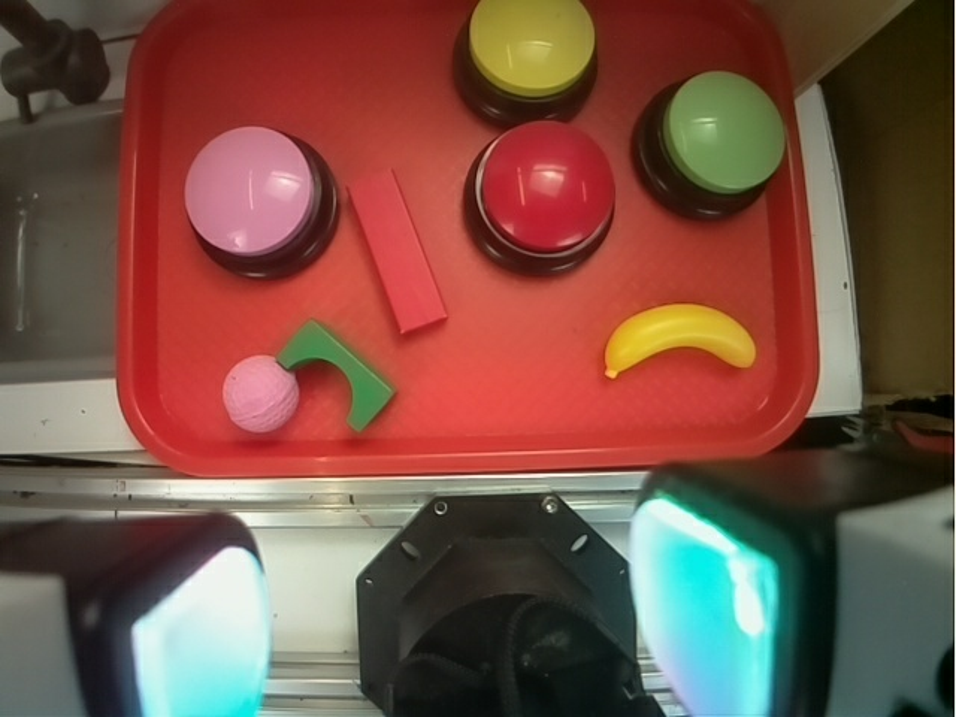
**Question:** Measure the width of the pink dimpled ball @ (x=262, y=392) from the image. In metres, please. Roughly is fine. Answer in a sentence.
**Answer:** The pink dimpled ball @ (x=262, y=392) is approximately 0.04 metres in width.

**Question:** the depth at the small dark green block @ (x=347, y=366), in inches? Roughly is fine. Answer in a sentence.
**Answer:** In this image, the depth of the small dark green block @ (x=347, y=366) is roughly 10 inches.

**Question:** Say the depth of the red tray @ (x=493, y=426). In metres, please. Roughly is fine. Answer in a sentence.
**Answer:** The red tray @ (x=493, y=426) is at a depth of 0.29 metres.

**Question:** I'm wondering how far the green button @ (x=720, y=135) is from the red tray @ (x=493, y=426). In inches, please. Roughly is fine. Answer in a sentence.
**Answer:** distance from the red tray @ (x=493, y=426) to the green button @ (x=720, y=135) is roughly 8 inches

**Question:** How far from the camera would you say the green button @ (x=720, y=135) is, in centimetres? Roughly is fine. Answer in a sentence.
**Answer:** The distance between the lens and the green button @ (x=720, y=135) is 26 centimetres.

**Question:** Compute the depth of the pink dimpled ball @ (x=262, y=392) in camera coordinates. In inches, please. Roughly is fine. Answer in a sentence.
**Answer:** In camera coordinates, the pink dimpled ball @ (x=262, y=392) has a depth of 10 inches.

